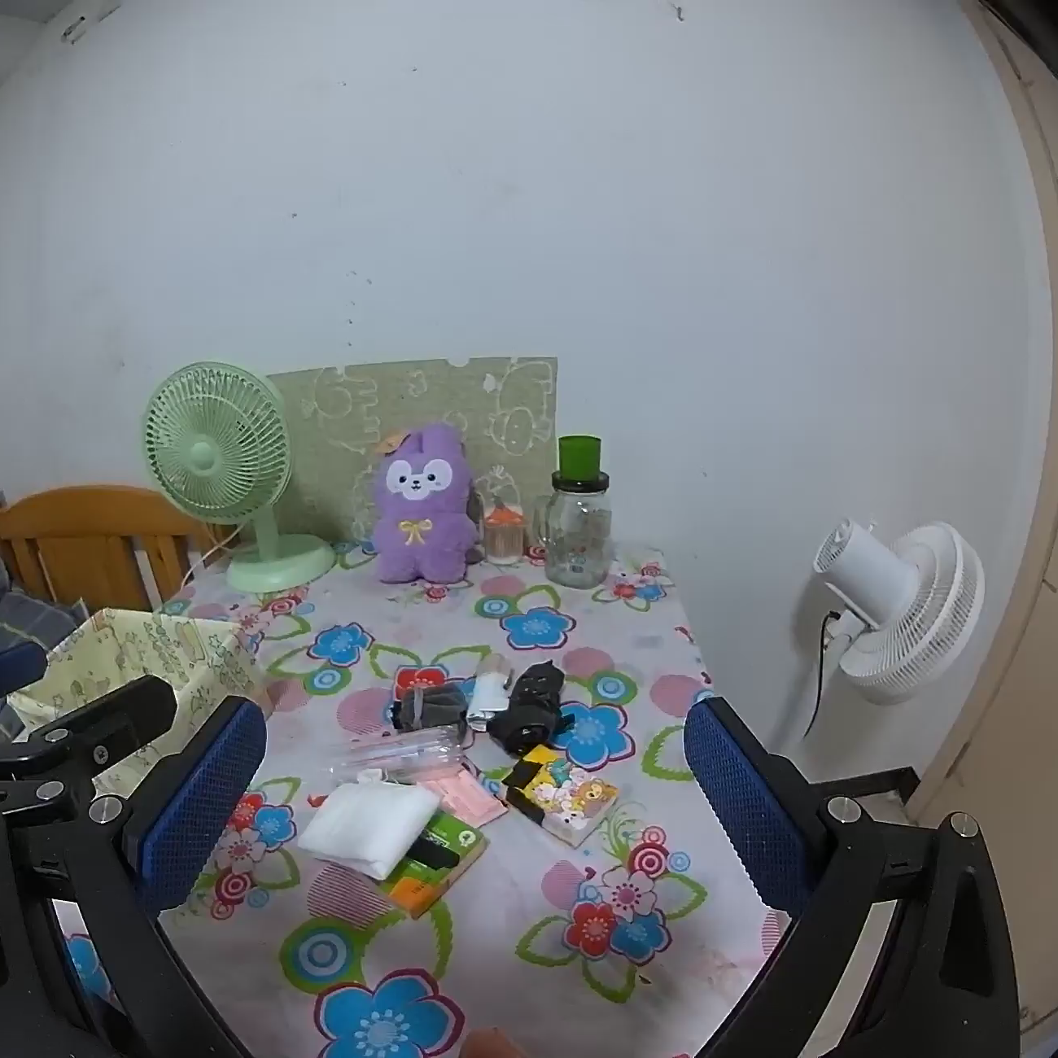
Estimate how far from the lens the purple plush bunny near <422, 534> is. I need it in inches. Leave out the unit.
25.2
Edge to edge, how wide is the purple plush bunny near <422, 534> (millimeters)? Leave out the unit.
121
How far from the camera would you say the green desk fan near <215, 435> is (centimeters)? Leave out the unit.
52.3
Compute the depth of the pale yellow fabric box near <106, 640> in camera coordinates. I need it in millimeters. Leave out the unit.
409
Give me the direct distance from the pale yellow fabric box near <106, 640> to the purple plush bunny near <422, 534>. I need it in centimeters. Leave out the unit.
40.6
